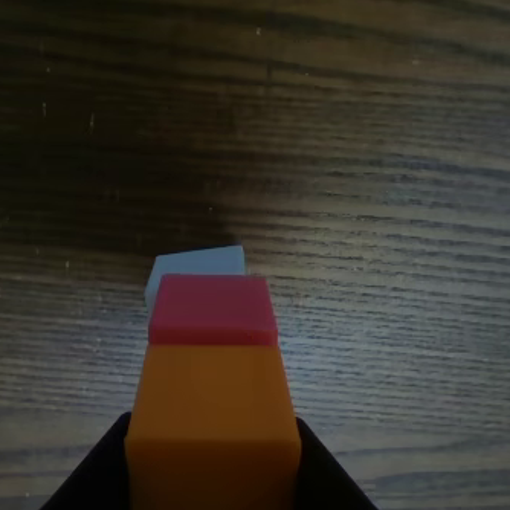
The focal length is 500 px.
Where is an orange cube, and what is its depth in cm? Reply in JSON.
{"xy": [211, 440], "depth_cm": 7.2}
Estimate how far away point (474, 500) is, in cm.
17.9
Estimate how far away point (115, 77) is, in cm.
13.2
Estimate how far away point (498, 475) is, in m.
0.17
